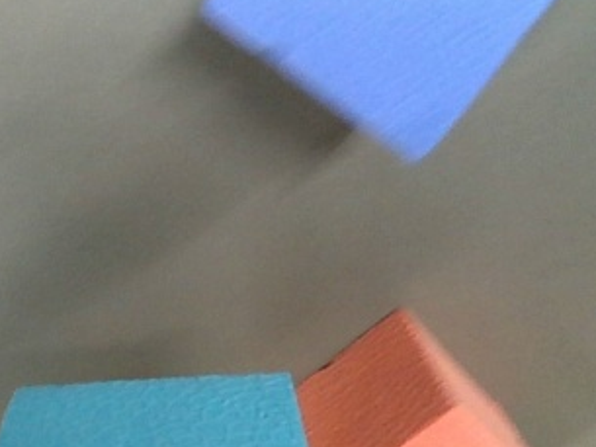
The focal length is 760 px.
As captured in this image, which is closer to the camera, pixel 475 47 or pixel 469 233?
pixel 475 47

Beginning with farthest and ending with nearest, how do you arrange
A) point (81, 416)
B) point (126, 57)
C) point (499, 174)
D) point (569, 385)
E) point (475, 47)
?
1. point (569, 385)
2. point (499, 174)
3. point (126, 57)
4. point (475, 47)
5. point (81, 416)

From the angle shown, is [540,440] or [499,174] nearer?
[499,174]

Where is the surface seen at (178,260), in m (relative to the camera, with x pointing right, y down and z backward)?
(-0.038, 0.012, -0.238)

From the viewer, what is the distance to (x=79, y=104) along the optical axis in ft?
0.716

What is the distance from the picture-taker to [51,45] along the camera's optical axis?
8.35 inches

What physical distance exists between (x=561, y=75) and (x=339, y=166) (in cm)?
6.9

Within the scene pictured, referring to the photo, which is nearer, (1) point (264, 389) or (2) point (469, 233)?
(1) point (264, 389)

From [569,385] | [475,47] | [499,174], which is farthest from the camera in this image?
[569,385]

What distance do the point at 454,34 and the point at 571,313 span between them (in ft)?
0.423

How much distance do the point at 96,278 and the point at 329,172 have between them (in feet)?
0.263

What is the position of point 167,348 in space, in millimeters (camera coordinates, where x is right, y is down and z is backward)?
(-44, 42, -247)

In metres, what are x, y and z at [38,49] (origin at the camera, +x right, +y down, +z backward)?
(-0.074, -0.050, -0.212)

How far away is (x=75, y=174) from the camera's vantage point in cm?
22.4

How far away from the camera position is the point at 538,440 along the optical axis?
27.5cm

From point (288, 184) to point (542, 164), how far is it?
7.7 cm

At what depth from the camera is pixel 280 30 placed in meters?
0.162

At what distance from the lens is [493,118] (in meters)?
0.234

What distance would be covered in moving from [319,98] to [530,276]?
0.299 feet

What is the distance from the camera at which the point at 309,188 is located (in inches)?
9.25

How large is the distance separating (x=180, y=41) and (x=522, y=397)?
6.54 inches

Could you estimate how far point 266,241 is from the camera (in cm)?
23.9

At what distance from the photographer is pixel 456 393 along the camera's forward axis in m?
0.209
